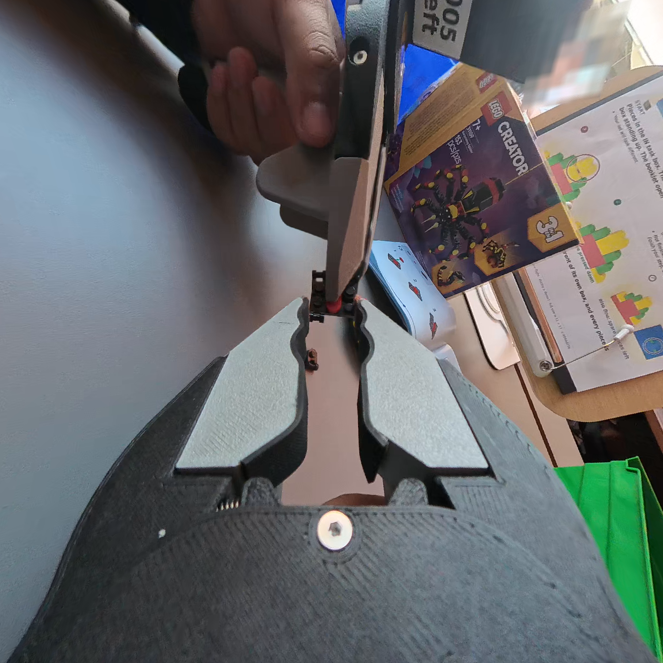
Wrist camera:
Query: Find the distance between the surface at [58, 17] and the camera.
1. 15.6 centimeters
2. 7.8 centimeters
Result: 1
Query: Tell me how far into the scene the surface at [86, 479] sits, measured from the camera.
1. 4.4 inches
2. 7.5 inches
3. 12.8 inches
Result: 1
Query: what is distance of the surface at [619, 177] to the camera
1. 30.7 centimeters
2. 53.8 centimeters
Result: 1
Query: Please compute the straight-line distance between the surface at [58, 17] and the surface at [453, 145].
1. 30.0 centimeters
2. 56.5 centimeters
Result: 1
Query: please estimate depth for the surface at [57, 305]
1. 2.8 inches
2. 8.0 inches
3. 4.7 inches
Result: 3
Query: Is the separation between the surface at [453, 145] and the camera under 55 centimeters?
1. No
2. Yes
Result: 2
